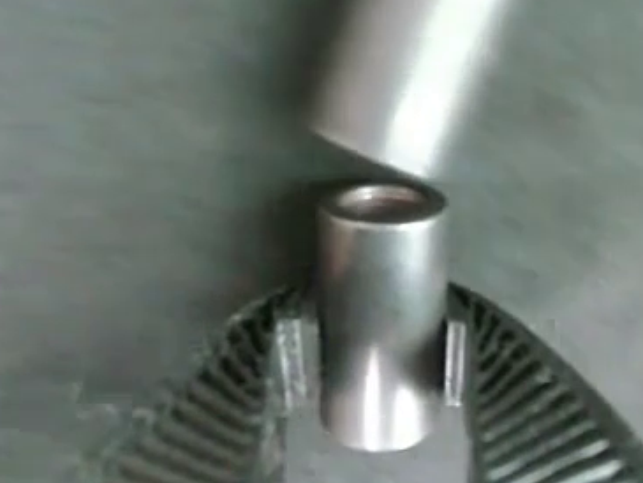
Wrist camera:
1. How far from the sleeve located at (381, 275) is pixel (354, 261)? (in mm) Answer in JSON.
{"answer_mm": 4}
2. what is distance of pixel (57, 96) to the camera
(in mm) Answer in JSON.
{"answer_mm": 122}
3. Between pixel (259, 330) and pixel (465, 328), how far is it? (in mm) Answer in JSON.
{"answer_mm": 30}
4. Tell me the distance from the camera to pixel (259, 330). (in mm) Answer in JSON.
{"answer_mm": 117}
5. From this vantage point, how far off is pixel (465, 328)? (in mm) Answer in JSON.
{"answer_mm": 119}
6. Need depth of the sleeve located at (381, 275) from the camera. (in mm) Answer in JSON.
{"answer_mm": 113}
7. From the camera's point of view, is pixel (460, 44) or pixel (150, 184) farther away? Answer in JSON.
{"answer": "pixel (150, 184)"}
8. What is the Euclidean distance between pixel (150, 184) and pixel (57, 96)? (in mm) Answer in JSON.
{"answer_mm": 19}
